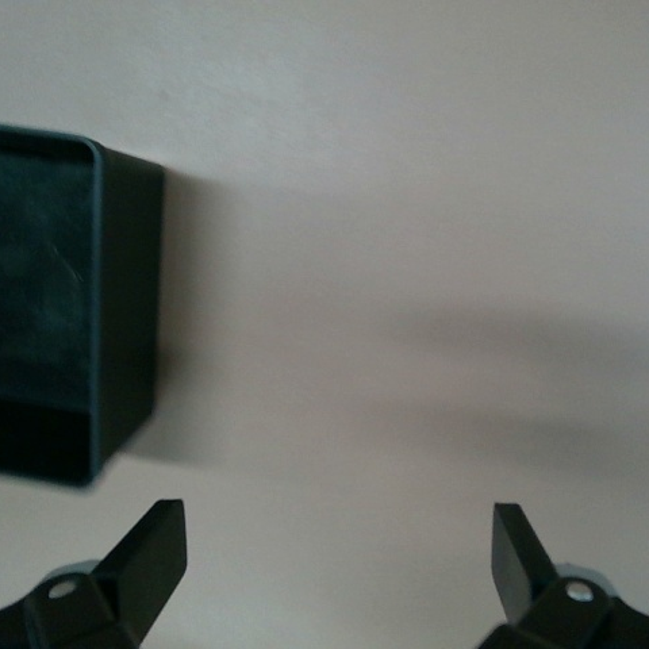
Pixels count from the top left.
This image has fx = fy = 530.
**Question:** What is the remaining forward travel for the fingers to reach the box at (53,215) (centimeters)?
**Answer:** 28.0

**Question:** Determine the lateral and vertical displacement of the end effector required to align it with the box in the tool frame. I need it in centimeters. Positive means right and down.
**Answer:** -25.4, -12.0

